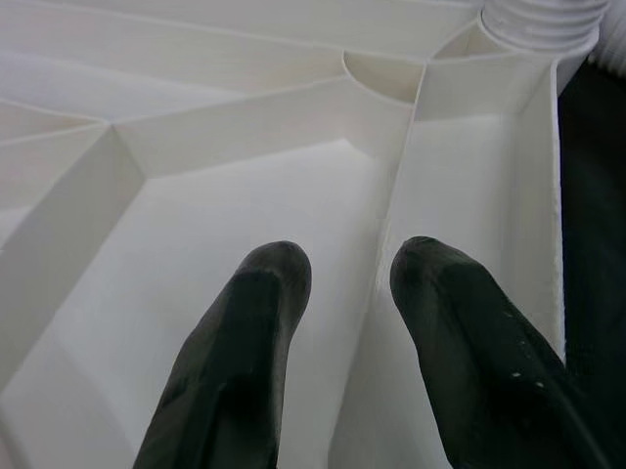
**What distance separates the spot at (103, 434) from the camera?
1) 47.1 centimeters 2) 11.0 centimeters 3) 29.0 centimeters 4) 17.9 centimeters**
2) 11.0 centimeters

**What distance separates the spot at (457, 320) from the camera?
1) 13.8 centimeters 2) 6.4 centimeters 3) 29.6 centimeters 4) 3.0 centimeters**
2) 6.4 centimeters

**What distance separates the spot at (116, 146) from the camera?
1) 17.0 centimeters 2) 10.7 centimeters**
1) 17.0 centimeters

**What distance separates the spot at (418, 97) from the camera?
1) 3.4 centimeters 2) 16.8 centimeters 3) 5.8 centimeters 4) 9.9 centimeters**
2) 16.8 centimeters

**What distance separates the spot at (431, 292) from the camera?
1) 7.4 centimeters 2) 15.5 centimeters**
1) 7.4 centimeters

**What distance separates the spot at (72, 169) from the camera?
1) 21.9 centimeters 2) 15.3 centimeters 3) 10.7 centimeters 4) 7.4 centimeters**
2) 15.3 centimeters

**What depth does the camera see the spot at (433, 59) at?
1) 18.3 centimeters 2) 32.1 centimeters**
1) 18.3 centimeters

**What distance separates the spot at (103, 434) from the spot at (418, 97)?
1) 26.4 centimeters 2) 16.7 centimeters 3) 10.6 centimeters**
2) 16.7 centimeters

